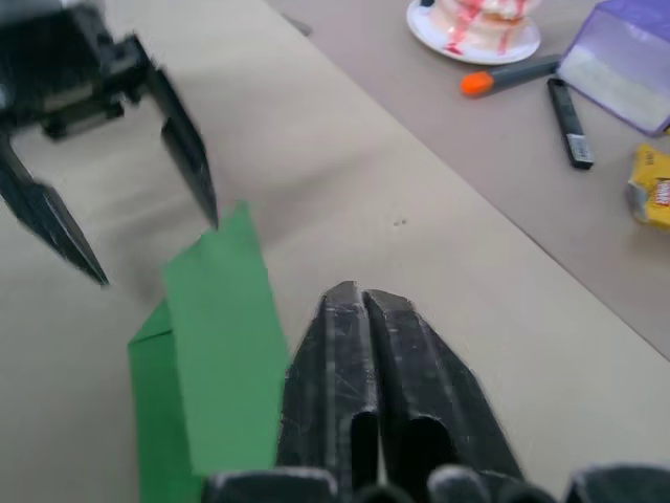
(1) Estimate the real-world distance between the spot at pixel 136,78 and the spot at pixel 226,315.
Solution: about 120 mm
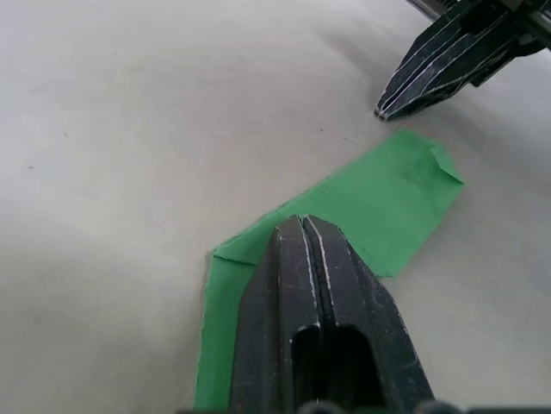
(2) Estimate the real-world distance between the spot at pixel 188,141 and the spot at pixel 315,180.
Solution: about 46 mm
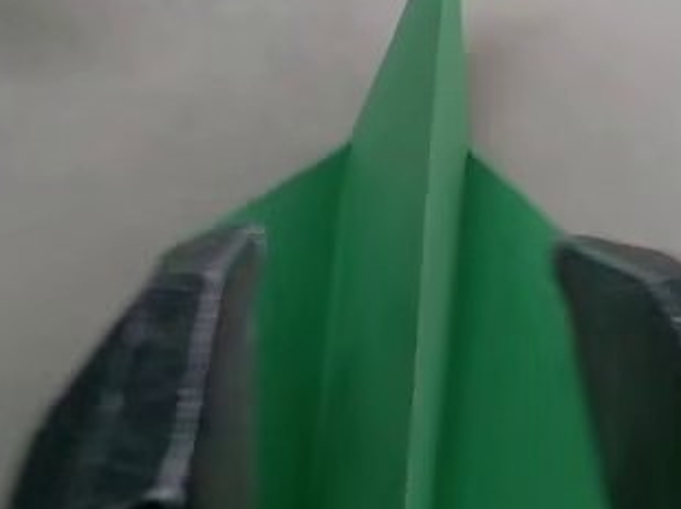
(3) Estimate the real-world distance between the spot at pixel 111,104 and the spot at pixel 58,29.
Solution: about 20 mm
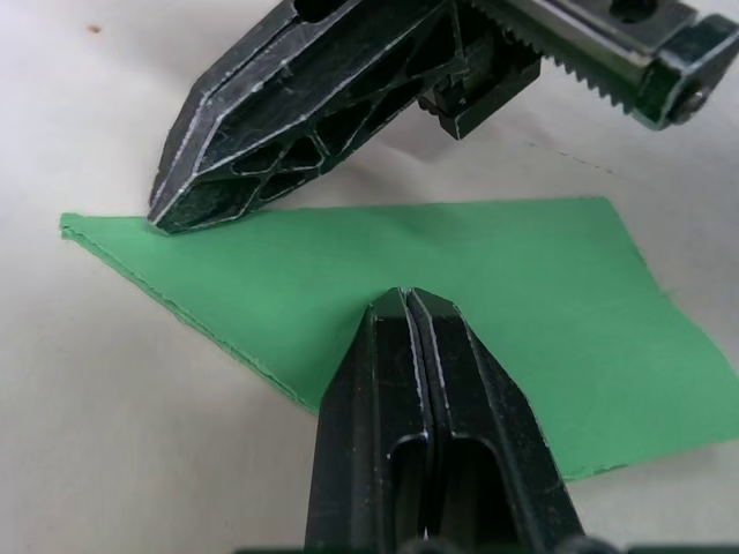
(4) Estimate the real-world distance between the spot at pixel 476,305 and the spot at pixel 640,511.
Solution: about 53 mm
